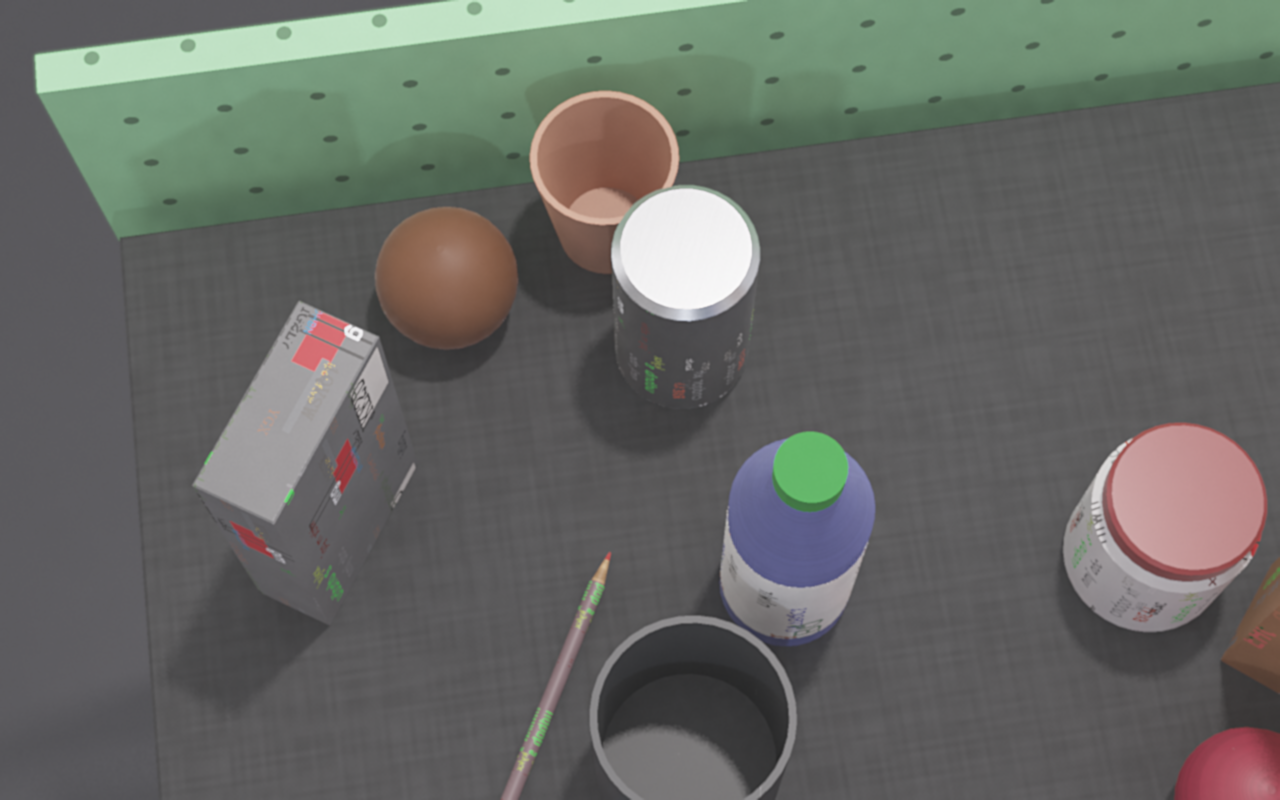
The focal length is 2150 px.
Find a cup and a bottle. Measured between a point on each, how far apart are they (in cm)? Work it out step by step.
Cup: pixel (600, 168), depth ≈ 108.2 cm
Bottle: pixel (794, 538), depth ≈ 89.0 cm
Difference across the image ≈ 19.3 cm
Depth difference = 108.2 − 89.0 = 19.2 cm
Straight-line distance = √(difference across the image² + depth difference²) = √(19.3² + 19.2²) = 27.2 cm
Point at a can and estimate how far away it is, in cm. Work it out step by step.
Location: (683, 295)
Edge pixels: (613, 297), (754, 297)
Apparent span = 754 − 613 = 141 px
Real span ≈ 6.3 cm
Depth = focal length × real span / apparent span = 2150 × 6.3 / 141 = 96.1 cm
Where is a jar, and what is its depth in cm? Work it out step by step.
Location: (1165, 527)
Edge pixels: (1102, 467), (1226, 585)
Apparent span = √((1226 − 1102)² + (585 − 467)²) = 171 px
Real span ≈ 7.5 cm
Depth = focal length × real span / apparent span = 2150 × 7.5 / 171 = 94.3 cm
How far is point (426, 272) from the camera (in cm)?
101.3
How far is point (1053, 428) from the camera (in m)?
1.056
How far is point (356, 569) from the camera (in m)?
1.025
